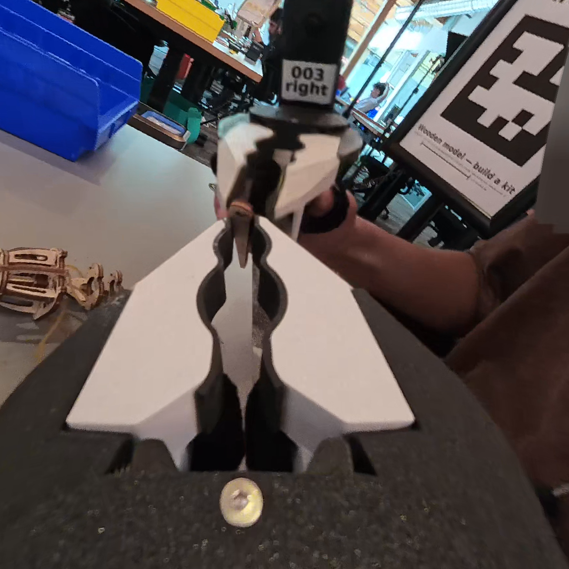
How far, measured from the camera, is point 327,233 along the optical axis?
33.4 cm

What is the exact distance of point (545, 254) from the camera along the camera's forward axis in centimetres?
38.1

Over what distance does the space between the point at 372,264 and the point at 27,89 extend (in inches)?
16.11

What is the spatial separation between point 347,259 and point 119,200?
0.868 feet

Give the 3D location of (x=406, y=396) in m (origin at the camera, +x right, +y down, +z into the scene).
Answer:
(0.023, 0.021, 0.074)

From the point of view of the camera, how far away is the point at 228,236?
0.12 m

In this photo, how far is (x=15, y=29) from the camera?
1.402ft

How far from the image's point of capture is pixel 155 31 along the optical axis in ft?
4.48

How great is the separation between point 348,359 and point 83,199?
0.37m

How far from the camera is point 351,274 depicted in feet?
1.31

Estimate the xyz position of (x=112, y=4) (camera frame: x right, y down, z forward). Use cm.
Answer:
(-80.7, -132.0, 146.4)

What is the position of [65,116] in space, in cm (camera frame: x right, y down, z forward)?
(-24.0, -18.5, 34.5)

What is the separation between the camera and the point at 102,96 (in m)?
0.49

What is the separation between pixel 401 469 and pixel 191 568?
3.5 cm

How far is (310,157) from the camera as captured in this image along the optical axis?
0.604 feet

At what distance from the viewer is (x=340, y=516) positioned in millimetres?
52

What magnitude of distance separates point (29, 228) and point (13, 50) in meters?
0.19

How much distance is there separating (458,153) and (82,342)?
1.935 feet
